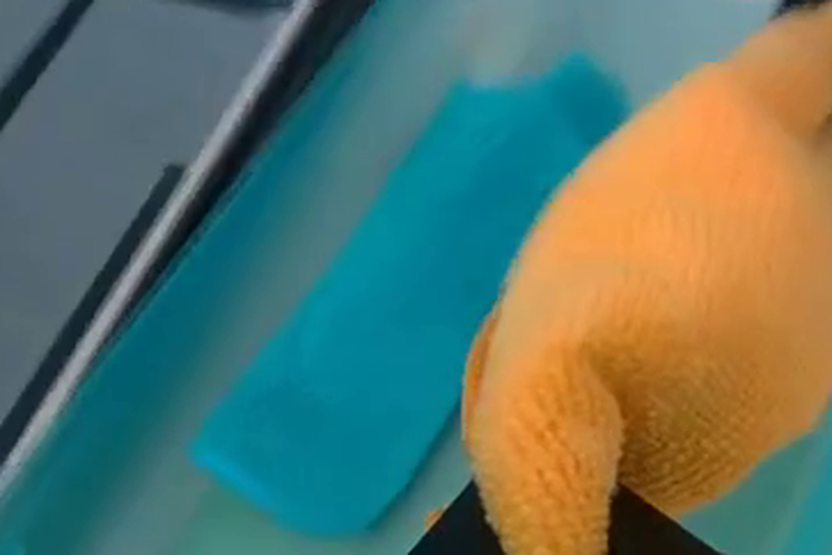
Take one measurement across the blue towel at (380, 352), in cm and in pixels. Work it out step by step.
True size ≈ 19.3 cm
Edge pixels: (264, 510), (592, 68)
Apparent size = √((592 - 264)² + (510 - 68)²) = 550 px
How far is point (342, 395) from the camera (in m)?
0.23
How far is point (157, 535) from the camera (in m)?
0.25
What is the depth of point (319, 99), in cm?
30.1
